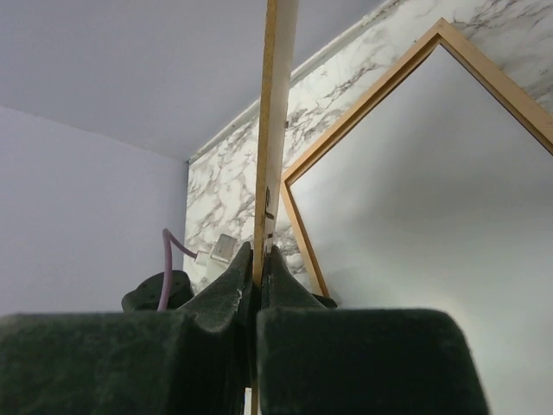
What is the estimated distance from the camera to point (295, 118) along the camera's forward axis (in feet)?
2.062

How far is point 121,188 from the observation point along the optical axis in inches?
33.16

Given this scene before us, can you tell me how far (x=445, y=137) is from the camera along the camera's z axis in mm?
405

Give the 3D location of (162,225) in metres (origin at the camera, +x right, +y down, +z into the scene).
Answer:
(-0.305, 0.040, 0.885)

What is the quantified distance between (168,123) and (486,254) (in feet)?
2.352

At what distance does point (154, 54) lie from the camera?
0.616 m

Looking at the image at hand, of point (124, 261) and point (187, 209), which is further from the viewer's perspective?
point (187, 209)

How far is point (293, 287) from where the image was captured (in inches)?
3.74

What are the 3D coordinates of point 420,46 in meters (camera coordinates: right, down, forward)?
(0.189, -0.219, 0.449)

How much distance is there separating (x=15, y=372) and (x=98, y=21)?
0.666m

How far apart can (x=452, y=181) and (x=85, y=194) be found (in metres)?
0.761

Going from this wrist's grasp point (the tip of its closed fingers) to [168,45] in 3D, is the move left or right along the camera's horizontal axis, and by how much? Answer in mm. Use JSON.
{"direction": "left", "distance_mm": 192}

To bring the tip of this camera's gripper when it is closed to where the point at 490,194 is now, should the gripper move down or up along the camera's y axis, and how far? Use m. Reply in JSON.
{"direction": "up", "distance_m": 0.036}

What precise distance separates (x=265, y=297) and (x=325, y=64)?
59.1cm

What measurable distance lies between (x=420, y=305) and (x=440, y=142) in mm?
196

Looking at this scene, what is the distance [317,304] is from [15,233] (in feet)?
2.610

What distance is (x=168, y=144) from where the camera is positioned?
904mm

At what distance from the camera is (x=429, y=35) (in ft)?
1.457

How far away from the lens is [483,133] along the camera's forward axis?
1.226 ft

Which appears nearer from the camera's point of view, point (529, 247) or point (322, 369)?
point (322, 369)

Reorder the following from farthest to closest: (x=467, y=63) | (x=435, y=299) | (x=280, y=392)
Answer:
(x=467, y=63), (x=435, y=299), (x=280, y=392)

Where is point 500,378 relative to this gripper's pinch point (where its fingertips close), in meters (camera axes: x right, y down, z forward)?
(0.213, 0.138, 0.163)

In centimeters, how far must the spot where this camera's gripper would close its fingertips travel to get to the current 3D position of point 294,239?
41.5

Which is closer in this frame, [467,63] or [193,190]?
[467,63]

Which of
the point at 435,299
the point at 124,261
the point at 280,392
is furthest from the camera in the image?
the point at 124,261

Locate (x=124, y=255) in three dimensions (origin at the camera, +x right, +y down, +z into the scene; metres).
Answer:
(-0.366, 0.108, 0.799)

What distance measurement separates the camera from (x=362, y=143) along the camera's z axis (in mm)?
496
